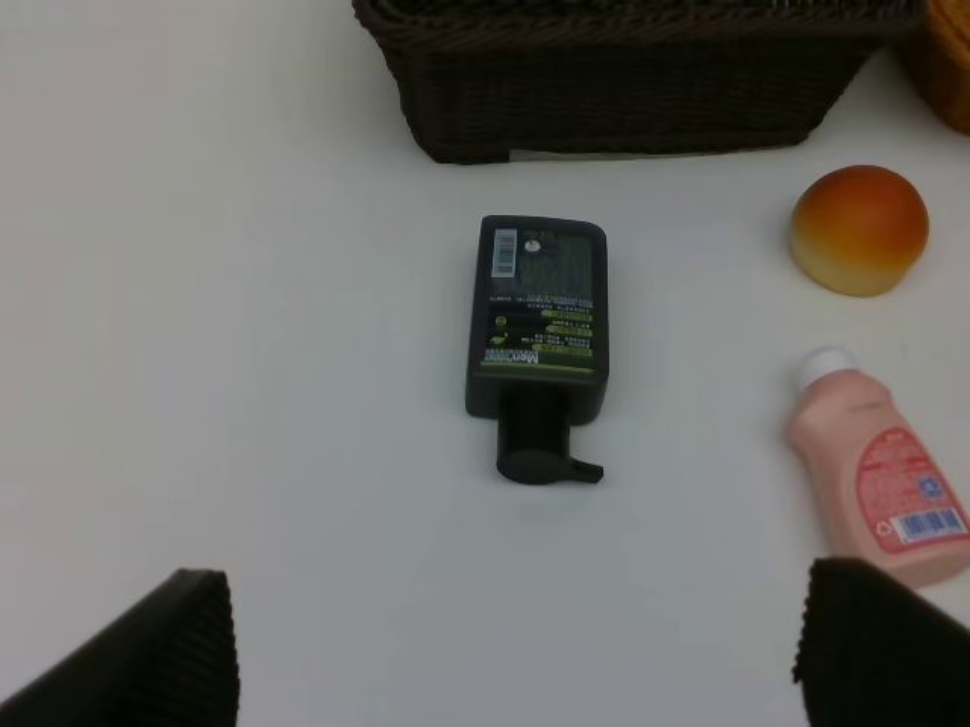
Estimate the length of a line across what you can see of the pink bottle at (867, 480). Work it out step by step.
Physical size ≈ 11.1 cm
Opposite edges: (800, 370), (930, 581)
Apparent size = √((930 − 800)² + (581 − 370)²) = 248 px
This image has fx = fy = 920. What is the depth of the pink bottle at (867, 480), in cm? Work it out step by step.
Depth = focal length × physical size ÷ apparent size = 920 × 11.1 ÷ 248 = 41.2 cm
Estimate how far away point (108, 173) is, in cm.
50.4
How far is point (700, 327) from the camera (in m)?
0.471
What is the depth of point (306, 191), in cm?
50.7
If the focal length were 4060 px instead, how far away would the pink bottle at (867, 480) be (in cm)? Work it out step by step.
Depth = focal length × physical size ÷ apparent size = 4060 × 11.1 ÷ 248 = 181.7 cm
